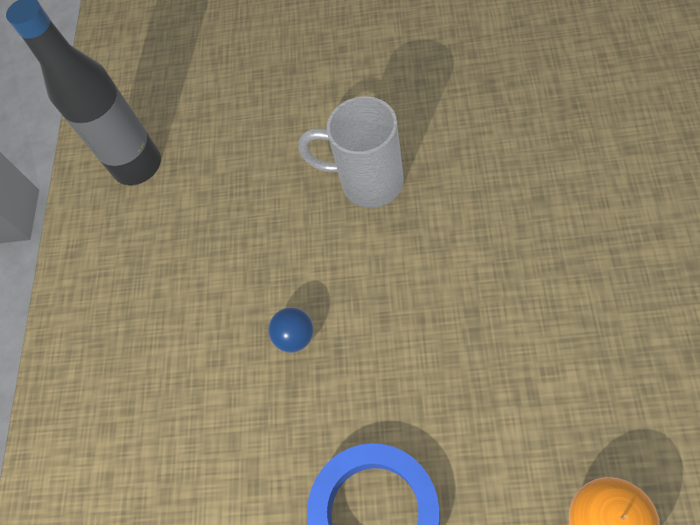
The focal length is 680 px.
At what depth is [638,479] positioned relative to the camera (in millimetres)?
569

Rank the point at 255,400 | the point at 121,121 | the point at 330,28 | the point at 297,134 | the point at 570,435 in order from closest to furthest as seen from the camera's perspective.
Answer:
1. the point at 570,435
2. the point at 255,400
3. the point at 121,121
4. the point at 297,134
5. the point at 330,28

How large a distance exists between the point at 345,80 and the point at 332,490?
462 millimetres

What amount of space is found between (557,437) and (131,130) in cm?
51.5

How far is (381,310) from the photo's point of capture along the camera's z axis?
0.665 metres

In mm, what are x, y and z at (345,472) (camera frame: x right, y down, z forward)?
(-4, 178, 580)

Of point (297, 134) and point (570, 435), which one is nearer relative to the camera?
point (570, 435)

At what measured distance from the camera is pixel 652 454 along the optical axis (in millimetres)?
575

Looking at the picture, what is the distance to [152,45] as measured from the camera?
2.829ft

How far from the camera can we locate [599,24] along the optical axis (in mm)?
780

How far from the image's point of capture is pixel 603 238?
2.185 ft

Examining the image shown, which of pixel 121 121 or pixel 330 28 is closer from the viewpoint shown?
pixel 121 121

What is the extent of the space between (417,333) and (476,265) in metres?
0.091

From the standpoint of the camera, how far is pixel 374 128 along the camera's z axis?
69.5cm

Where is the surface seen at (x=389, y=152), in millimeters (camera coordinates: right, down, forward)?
(38, -104, 645)

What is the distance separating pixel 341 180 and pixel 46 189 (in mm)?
1538

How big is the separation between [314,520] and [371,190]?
12.38 inches

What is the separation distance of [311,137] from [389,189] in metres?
0.096

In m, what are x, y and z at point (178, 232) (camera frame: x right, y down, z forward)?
(-0.186, -0.033, 0.736)

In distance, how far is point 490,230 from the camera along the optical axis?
27.02 inches

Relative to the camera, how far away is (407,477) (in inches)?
22.49

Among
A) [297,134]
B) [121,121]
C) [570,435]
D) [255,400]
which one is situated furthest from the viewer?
[297,134]

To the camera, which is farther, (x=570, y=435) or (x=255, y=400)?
(x=255, y=400)
